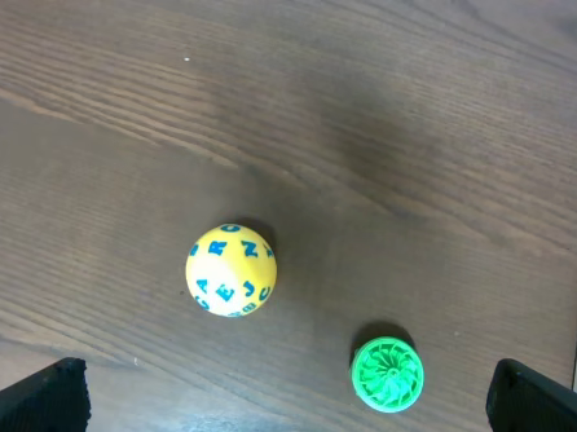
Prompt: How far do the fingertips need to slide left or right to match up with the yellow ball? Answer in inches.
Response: 1.3 inches to the left

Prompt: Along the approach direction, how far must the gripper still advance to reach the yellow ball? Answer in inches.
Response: approximately 6.8 inches

